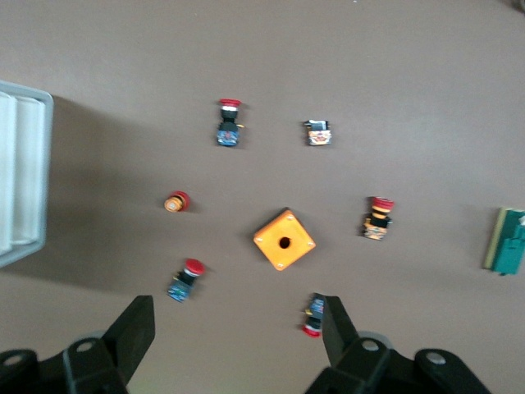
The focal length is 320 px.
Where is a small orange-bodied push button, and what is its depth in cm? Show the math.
Location: (283, 240)
Edges: (265, 256), (302, 226)
Size in the image = √((302 - 265)² + (256 - 226)²) = 48 px
Actual size ≈ 8.2 cm
Depth = focal length · actual size / size in the image = 320 · 8.2 / 48 = 54.7 cm
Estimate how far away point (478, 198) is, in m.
0.593
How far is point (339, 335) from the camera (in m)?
0.120
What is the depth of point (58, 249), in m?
0.613
